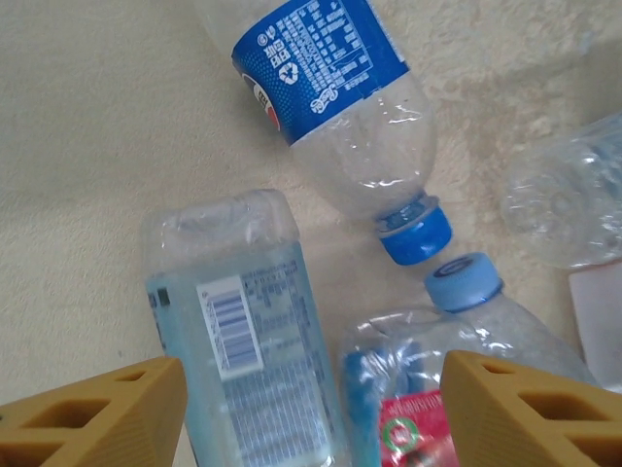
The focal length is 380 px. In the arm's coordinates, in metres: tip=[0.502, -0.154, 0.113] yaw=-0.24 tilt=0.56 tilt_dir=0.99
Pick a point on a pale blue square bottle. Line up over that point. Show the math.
Pale blue square bottle: pixel (242, 331)
Spot straight below the gripper: (288, 338)
Offset right in the picture ~ -0.015 m
Offset up in the picture ~ 0.003 m
Picture right, in the arm's axes = (cos(yaw), sin(yaw)) = (cos(-0.24), sin(-0.24)) = (0.971, -0.238)
Picture up, in the arm's axes = (-sin(yaw), cos(yaw)) = (0.238, 0.971)
Move = offset right * picture right + offset up * picture up = -0.015 * (0.971, -0.238) + 0.003 * (0.238, 0.971) = (-0.014, 0.006) m
Goal = tip + move = (0.502, -0.154) + (-0.014, 0.006) = (0.488, -0.148) m
Distance to move = sqrt((-0.014)**2 + 0.006**2) = 0.015 m
Lined up to begin with (within 0.02 m)? 0.015 < 0.02, so yes
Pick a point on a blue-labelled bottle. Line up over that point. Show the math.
Blue-labelled bottle: pixel (341, 88)
Spot straight below the gripper: (288, 338)
Offset right in the picture ~ 0.018 m
Offset up in the picture ~ 0.089 m
Picture right, in the arm's axes = (cos(yaw), sin(yaw)) = (cos(-0.24), sin(-0.24)) = (0.971, -0.238)
Picture up, in the arm's axes = (-sin(yaw), cos(yaw)) = (0.238, 0.971)
Move = offset right * picture right + offset up * picture up = 0.018 * (0.971, -0.238) + 0.089 * (0.238, 0.971) = (0.039, 0.082) m
Goal = tip + move = (0.502, -0.154) + (0.039, 0.082) = (0.541, -0.072) m
Distance to move = sqrt(0.039**2 + 0.082**2) = 0.091 m
Lined up to begin with (within 0.02 m)? 0.091 >= 0.02, so no
